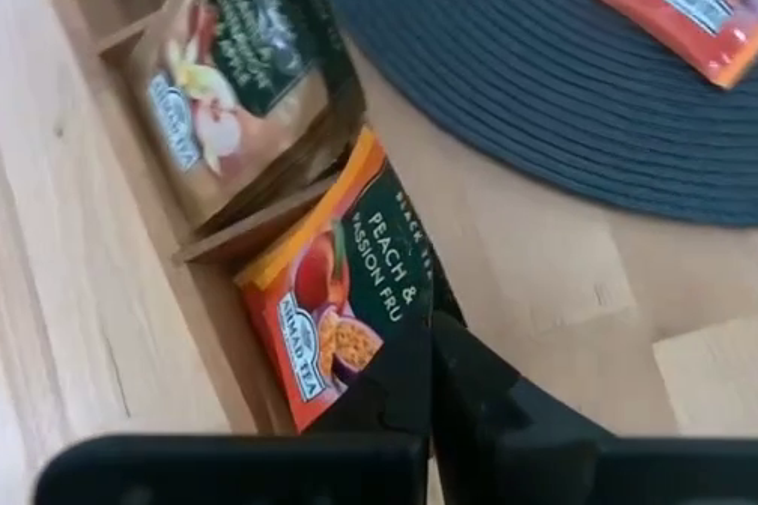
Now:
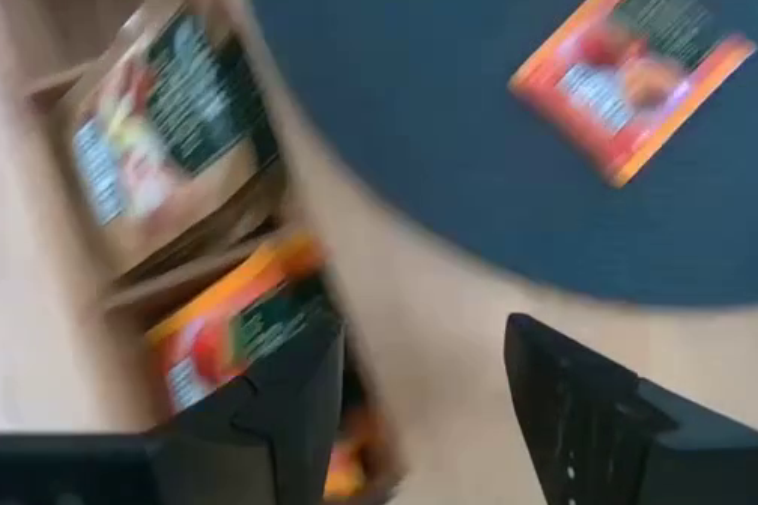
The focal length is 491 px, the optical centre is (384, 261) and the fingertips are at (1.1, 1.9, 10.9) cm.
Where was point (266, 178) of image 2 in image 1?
[339, 107]
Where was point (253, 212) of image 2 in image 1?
[327, 148]
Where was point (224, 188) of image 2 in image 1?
[298, 123]
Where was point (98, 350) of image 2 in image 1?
[191, 296]
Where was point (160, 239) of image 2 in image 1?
[238, 183]
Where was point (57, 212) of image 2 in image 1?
[140, 164]
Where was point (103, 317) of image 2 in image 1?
[187, 268]
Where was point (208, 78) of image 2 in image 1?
[273, 10]
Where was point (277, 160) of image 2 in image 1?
[351, 86]
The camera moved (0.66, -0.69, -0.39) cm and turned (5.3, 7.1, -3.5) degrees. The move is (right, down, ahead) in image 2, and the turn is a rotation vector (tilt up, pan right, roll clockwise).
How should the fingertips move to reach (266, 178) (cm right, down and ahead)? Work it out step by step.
Same point in image 1: (339, 107)
Lens distortion: small
Without the rotation = (339, 107) rotated by (-5.3, -7.1, 3.5) degrees = (287, 149)
Disparity in y = 149 - 178 = -29 px
Pixels from centre = 149 - 261 = -112 px
Depth = (focal length × move down - pixels from centre × move ahead) / disparity = (491 × (-0.69) - (-112) × (-0.39)) / (-29) = (-338.79 - 43.68) / (-29) = -382.47 / (-29) = 13.2 cm
Right of the camera = (x - centre x) × depth / focal length = (266 - 384) × 13.2 / 491 = -3.2 cm
Down from the camera = (y - centre y) × depth / focal length = (178 - 261) × 13.2 / 491 = -2.2 cm
From the fingertips = (right, down, depth) - fingertips = (-3.2, -2.2, 13.2) - (1.1, 1.9, 10.9) = (-4.3, -4.1, 2.3) cm
Would the fingertips close on that exact spot? no
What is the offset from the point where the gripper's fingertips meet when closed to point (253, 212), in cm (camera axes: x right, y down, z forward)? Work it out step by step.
Same point in image 1: (327, 148)
Lens distortion: small
Without the rotation = (327, 148) rotated by (-5.3, -7.1, 3.5) degrees = (271, 188)
Disparity in y = 188 - 212 = -24 px
Pixels from centre = 188 - 261 = -73 px
Depth = (focal length × move down - pixels from centre × move ahead) / disparity = (491 × (-0.69) - (-73) × (-0.39)) / (-24) = (-338.79 - 28.47) / (-24) = -367.26 / (-24) = 15.3 cm
Right of the camera = (x - centre x) × depth / focal length = (253 - 384) × 15.3 / 491 = -4.1 cm
Down from the camera = (y - centre y) × depth / focal length = (212 - 261) × 15.3 / 491 = -1.5 cm
From the fingertips = (right, down, depth) - fingertips = (-4.1, -1.5, 15.3) - (1.1, 1.9, 10.9) = (-5.2, -3.4, 4.4) cm
Would the fingertips close on that exact spot? no
